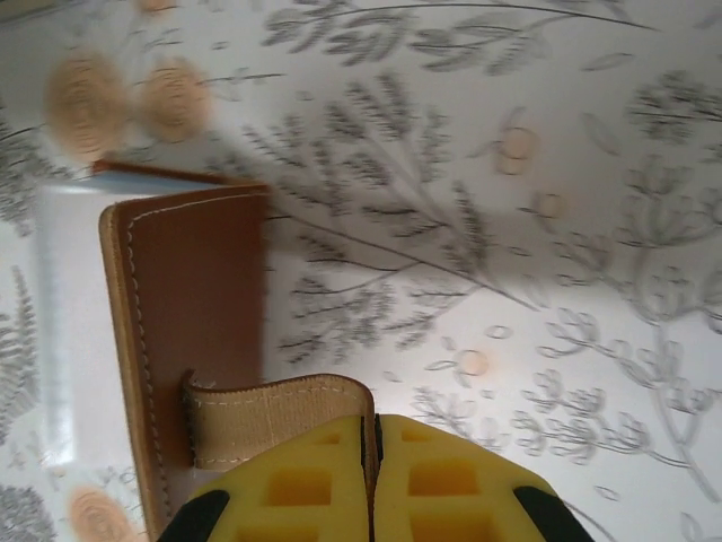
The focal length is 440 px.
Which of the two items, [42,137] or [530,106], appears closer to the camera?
[530,106]

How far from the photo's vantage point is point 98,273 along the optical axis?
0.603 ft

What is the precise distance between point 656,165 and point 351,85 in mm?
91

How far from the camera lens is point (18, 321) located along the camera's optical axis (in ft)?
0.672

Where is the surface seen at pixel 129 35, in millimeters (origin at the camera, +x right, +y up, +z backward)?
(-86, 86, -159)

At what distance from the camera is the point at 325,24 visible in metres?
0.137

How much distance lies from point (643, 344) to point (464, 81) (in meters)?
0.093

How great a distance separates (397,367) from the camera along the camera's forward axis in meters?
0.152

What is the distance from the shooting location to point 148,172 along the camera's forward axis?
6.59 inches

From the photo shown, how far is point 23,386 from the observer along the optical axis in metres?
0.212

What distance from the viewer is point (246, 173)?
155mm

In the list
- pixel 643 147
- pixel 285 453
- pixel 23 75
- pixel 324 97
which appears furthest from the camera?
pixel 23 75

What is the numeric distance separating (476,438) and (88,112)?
0.189 metres

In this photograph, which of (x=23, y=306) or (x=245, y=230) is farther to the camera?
(x=23, y=306)

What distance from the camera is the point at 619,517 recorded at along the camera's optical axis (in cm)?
13.9

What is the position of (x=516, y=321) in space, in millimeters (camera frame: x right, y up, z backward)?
(47, -16, -137)

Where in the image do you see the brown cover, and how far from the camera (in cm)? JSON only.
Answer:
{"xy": [193, 294], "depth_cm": 11.3}

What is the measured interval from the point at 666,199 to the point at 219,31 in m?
0.148
